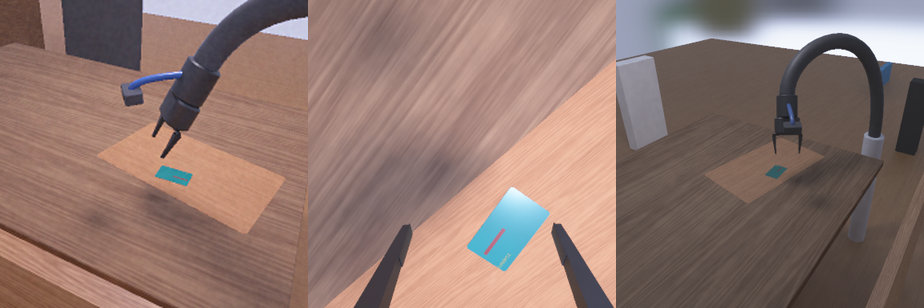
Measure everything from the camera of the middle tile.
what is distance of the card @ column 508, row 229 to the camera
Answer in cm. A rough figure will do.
About 24 centimetres.
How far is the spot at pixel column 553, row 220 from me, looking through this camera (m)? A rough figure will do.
About 0.24 metres.
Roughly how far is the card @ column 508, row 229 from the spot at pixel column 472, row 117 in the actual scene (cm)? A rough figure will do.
About 13 centimetres.
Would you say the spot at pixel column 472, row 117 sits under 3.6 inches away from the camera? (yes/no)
No.
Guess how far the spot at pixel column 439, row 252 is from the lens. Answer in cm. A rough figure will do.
About 25 centimetres.
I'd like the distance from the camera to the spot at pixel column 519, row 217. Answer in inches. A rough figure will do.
About 9 inches.
